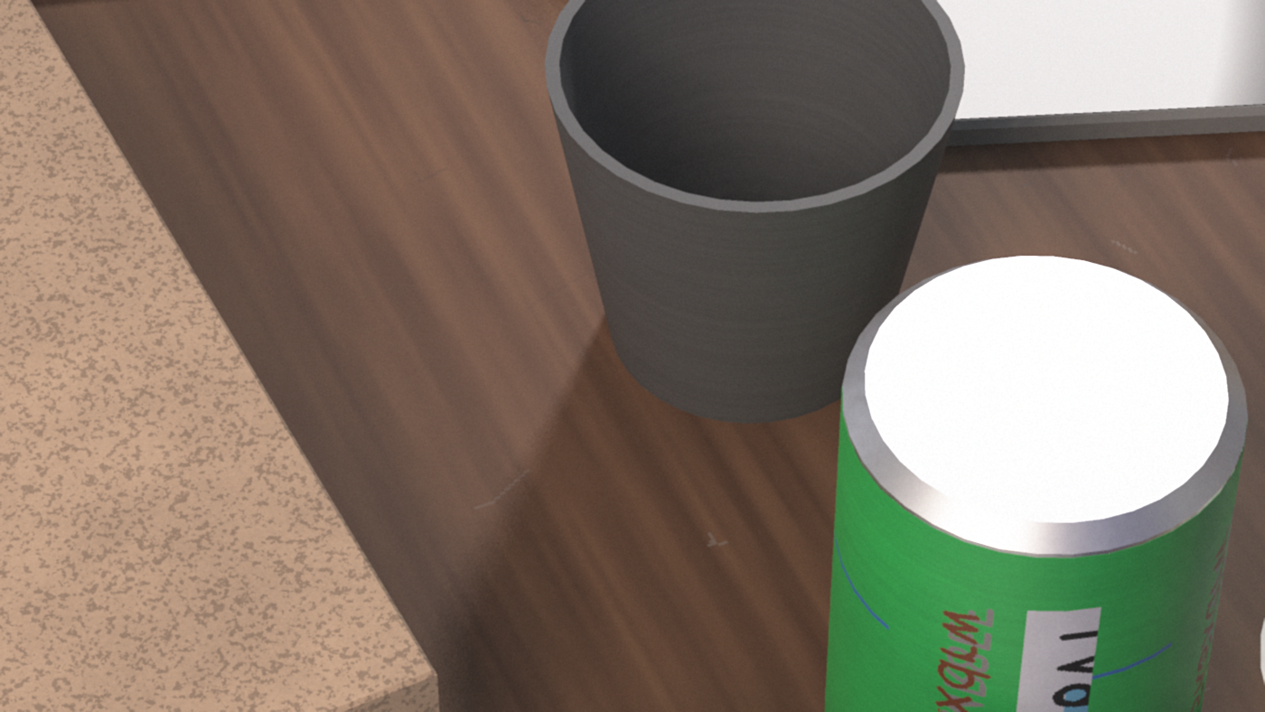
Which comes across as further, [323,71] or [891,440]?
[323,71]

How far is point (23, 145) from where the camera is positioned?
2.838ft

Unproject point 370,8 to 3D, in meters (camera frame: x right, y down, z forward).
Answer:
(-0.063, -0.083, 0.974)

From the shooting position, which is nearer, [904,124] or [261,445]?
[261,445]

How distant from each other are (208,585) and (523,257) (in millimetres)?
161

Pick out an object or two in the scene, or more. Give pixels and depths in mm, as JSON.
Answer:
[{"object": "can", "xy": [1032, 496], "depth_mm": 722}]

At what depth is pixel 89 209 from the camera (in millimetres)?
852

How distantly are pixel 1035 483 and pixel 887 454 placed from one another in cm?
2.7

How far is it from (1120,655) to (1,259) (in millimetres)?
253

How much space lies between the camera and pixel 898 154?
2.891 feet

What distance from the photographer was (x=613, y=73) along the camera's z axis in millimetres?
877

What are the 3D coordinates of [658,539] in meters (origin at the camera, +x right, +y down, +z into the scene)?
(0.005, 0.039, 0.859)

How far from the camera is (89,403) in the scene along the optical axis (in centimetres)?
81.4

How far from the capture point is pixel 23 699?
30.03 inches

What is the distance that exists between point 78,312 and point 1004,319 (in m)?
0.199

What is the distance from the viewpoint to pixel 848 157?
2.946 feet

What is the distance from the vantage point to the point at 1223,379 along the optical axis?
0.741m

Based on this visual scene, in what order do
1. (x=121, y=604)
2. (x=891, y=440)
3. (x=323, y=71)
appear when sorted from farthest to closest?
1. (x=323, y=71)
2. (x=121, y=604)
3. (x=891, y=440)
